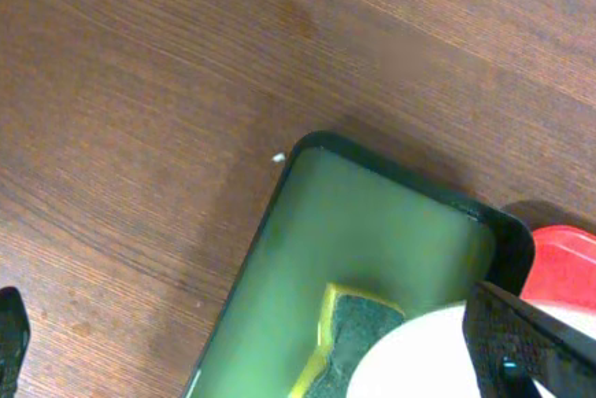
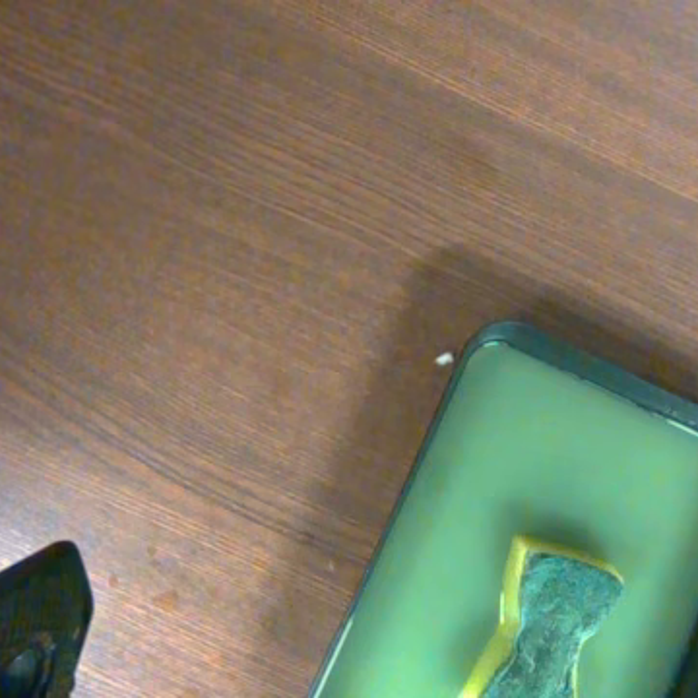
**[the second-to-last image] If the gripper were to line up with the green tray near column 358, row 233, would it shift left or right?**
right

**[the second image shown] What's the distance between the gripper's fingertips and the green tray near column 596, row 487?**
10.9 inches

